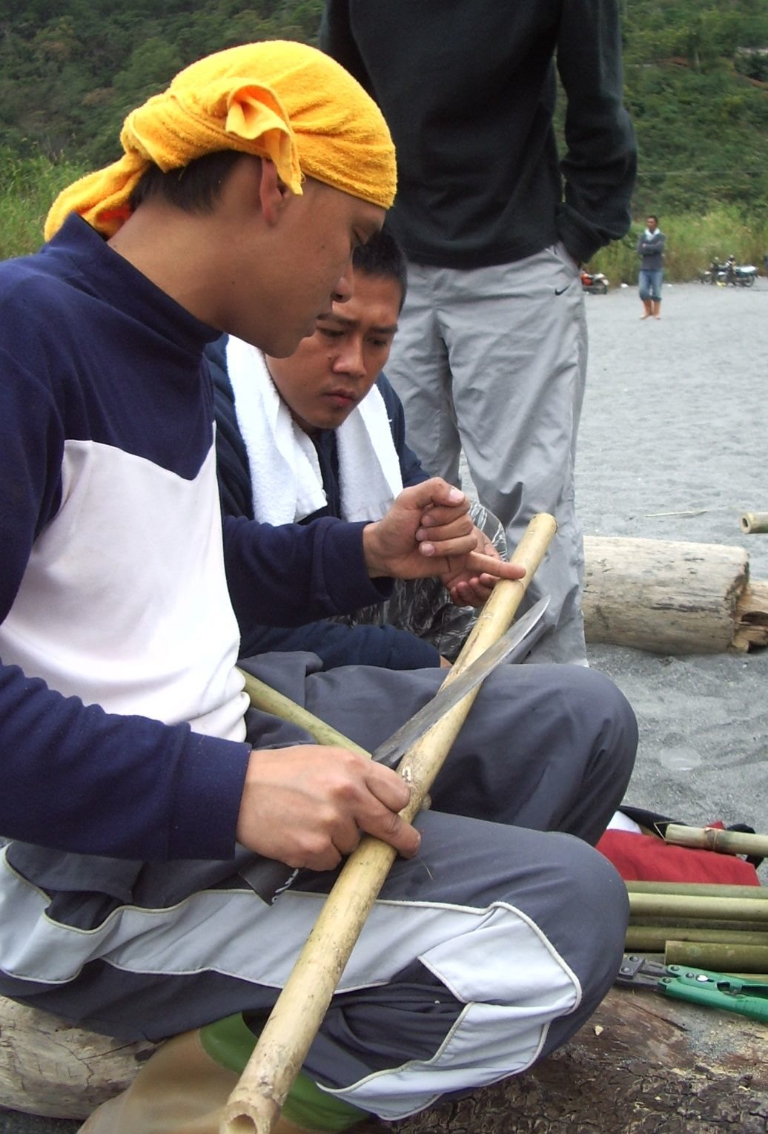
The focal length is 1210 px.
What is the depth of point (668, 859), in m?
2.541
